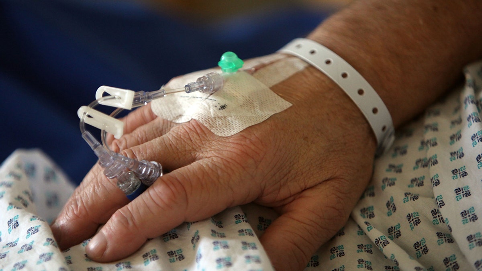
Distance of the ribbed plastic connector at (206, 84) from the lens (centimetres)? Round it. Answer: 29 cm
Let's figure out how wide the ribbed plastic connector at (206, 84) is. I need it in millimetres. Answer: 10 mm
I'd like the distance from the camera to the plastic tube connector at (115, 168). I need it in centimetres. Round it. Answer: 26 cm
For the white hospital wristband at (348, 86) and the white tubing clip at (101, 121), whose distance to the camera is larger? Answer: The white hospital wristband
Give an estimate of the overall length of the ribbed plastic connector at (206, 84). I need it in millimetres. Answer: 21 mm
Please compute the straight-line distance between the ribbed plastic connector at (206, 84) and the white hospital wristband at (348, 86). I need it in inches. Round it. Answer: 3 in
